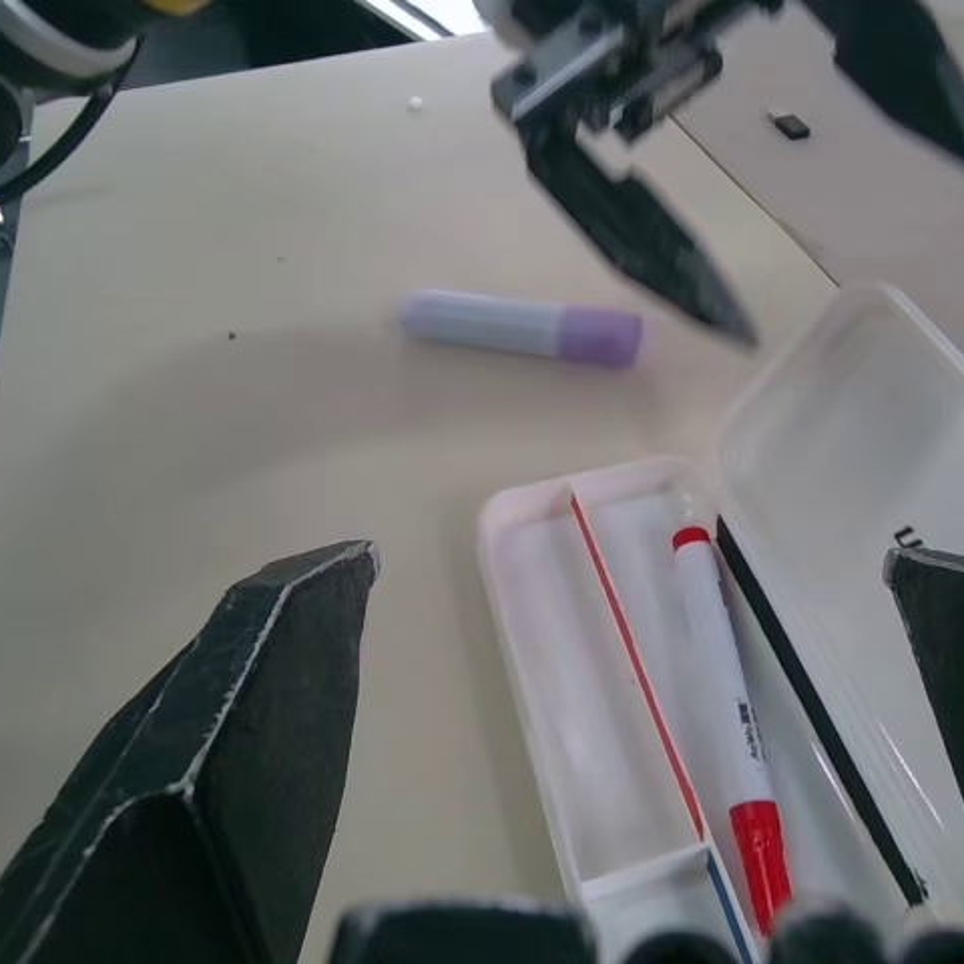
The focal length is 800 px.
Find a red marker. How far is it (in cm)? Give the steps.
Location: (746, 778)
Opposite edges: (683, 530), (777, 908)
Size in pixels = √((777 - 683)² + (908 - 530)²) = 390 px
Actual size ≈ 11.9 cm
Distance from the camera = focal length × actual size / size in pixels = 800 × 11.9 / 390 = 24.4 cm
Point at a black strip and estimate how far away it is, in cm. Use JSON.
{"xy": [914, 892], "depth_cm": 20.6}
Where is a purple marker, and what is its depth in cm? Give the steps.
Location: (593, 336)
Opposite edges: (403, 307), (640, 343)
Size in pixels = √((640 - 403)² + (343 - 307)²) = 240 px
Actual size ≈ 11.2 cm
Distance from the camera = focal length × actual size / size in pixels = 800 × 11.2 / 240 = 37.3 cm
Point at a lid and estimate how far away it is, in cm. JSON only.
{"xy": [870, 442], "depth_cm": 24.7}
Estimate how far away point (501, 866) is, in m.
0.220
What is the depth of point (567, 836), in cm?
21.8
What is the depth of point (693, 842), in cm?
21.7
